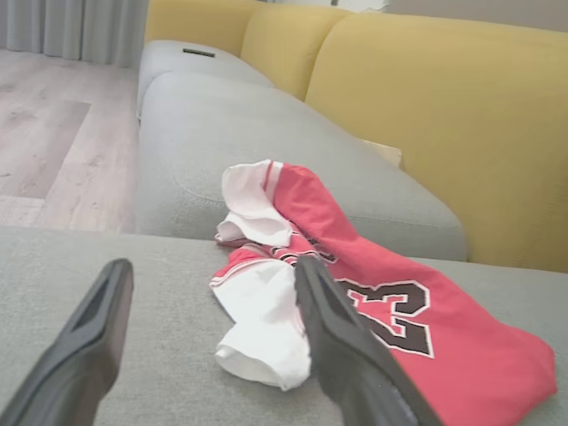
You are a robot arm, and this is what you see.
Which of these two is further from the camera: the yellow backrest near 503,130, the garment near 434,344?

yellow backrest

Does point 353,22 sit beyond the 70 centimetres mark from the camera? Write 1 for yes and 0 for no.

1

How far is point 37,83 from where the picture was taken in cm? Number only.

227.4

